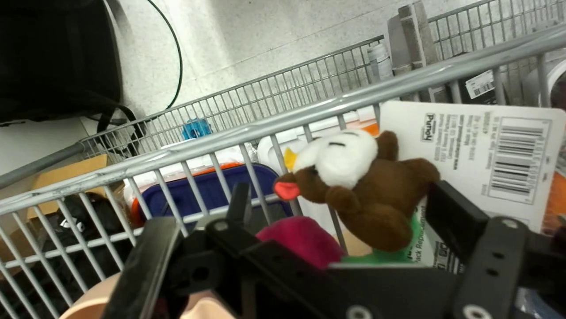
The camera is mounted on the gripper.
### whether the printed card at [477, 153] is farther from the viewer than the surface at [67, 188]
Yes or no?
No

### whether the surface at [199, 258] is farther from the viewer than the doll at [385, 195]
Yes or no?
No

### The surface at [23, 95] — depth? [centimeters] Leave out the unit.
64.8

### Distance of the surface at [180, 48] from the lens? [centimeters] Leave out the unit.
90.5

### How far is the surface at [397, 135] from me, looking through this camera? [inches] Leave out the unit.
6.8

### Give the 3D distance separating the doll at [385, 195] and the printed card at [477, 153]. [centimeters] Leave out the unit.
4.7

